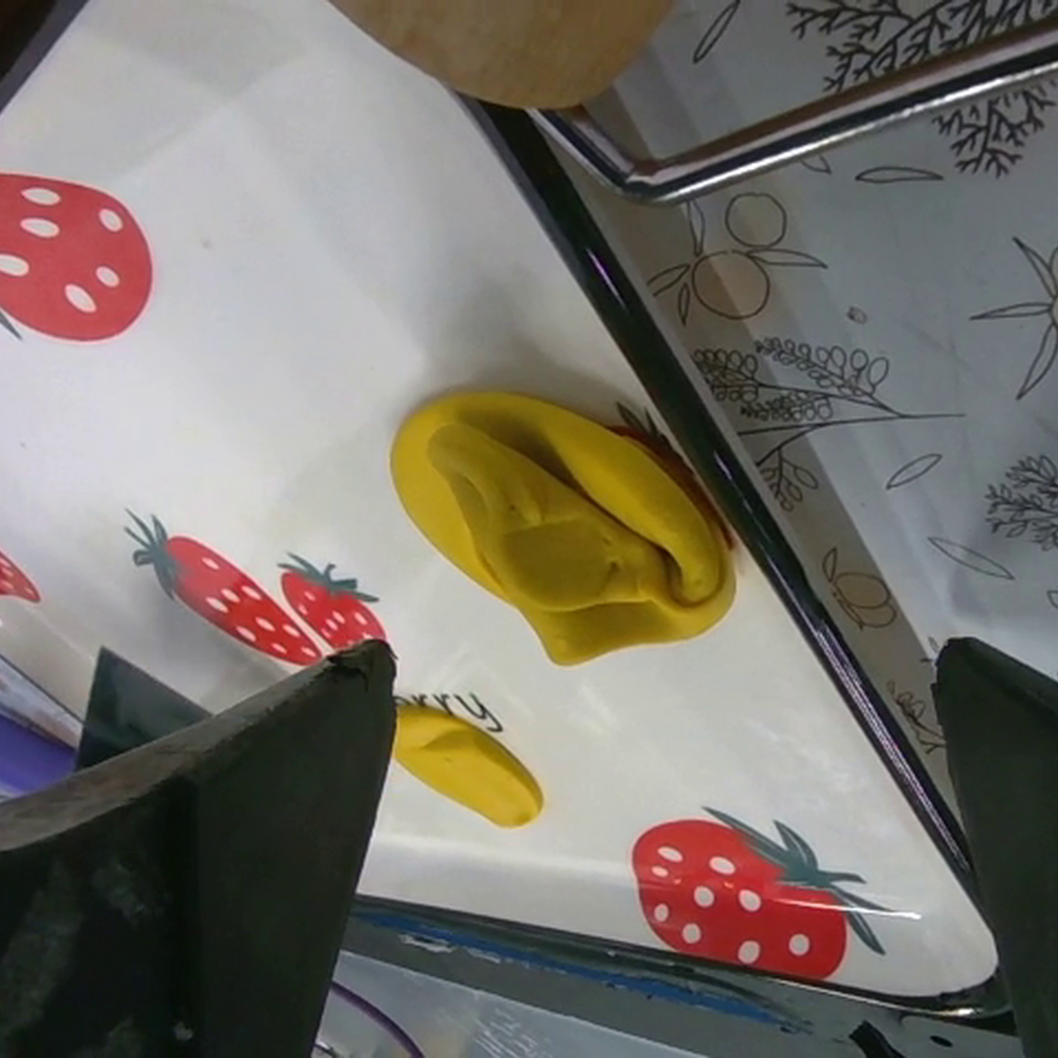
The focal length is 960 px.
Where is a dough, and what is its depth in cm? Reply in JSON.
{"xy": [576, 525], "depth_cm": 15.2}
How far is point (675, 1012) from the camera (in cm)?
37.1
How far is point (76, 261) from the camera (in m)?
0.186
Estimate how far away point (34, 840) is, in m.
0.072
